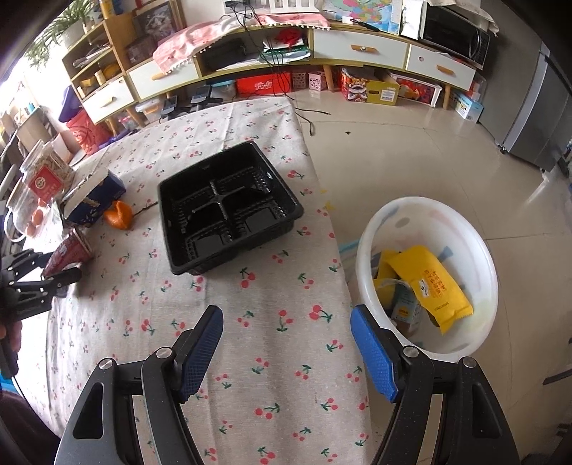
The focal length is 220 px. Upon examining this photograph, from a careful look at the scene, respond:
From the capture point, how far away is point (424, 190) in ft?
2.026

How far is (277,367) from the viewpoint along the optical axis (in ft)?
0.498

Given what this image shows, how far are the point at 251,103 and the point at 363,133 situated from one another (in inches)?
23.95

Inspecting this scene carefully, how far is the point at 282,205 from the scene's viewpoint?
0.654 ft

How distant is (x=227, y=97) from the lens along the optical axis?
36.67 inches

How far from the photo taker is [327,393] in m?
0.141

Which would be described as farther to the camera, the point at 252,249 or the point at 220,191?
the point at 220,191

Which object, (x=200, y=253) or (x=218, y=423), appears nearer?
(x=218, y=423)

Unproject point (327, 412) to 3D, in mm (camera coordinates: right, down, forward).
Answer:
(30, 123, 133)

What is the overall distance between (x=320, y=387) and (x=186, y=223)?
0.644ft

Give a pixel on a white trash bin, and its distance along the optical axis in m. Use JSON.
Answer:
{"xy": [428, 275], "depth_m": 0.237}

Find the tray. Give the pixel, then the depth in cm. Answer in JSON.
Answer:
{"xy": [228, 207], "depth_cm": 19.6}

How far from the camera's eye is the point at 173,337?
0.163 m

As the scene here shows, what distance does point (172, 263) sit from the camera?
155mm

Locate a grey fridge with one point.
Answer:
(536,118)

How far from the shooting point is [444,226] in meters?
0.236

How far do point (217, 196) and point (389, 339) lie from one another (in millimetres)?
177

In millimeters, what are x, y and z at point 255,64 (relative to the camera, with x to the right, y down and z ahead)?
(-151, -875, 746)

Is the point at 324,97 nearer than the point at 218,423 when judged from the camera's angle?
No

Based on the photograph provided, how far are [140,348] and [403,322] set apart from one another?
0.336 m
